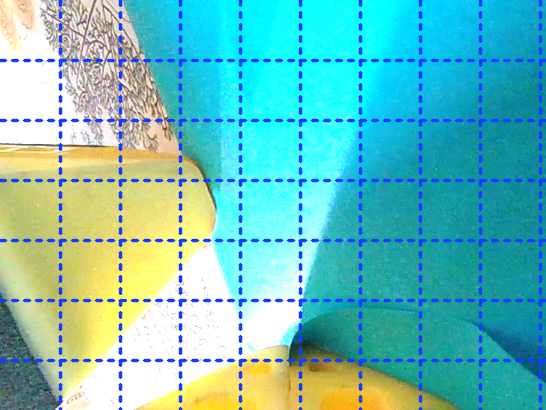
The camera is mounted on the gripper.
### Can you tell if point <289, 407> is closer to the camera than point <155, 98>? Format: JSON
{"result": true}

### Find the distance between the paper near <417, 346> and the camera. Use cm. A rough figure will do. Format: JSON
{"result_cm": 7}

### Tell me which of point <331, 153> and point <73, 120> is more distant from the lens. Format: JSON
{"result": "point <73, 120>"}

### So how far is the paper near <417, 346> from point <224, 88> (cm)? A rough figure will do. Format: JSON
{"result_cm": 5}

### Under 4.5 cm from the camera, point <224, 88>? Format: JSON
{"result": false}

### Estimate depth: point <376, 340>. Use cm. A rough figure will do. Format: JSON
{"result_cm": 7}

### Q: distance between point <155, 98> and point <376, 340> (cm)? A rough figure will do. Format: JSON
{"result_cm": 7}

